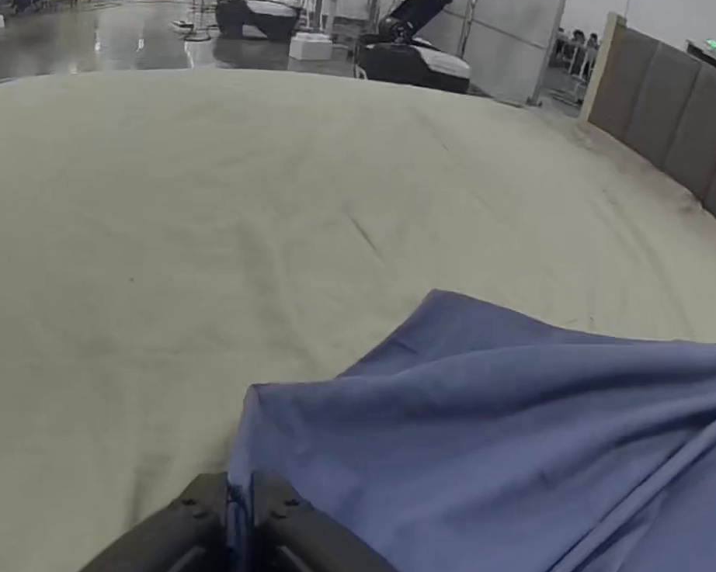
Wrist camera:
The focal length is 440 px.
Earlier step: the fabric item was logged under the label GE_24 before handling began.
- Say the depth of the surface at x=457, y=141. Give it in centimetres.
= 74.0
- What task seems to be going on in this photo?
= A gripper seems to be handling a piece of fabric, perhaps to fold or spread it.
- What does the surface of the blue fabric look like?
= It is plain, with soft folds and creases running across it.
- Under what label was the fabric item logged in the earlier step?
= The fabric item was logged under the label GE_24.
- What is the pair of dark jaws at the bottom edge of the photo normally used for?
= Gripping and holding objects
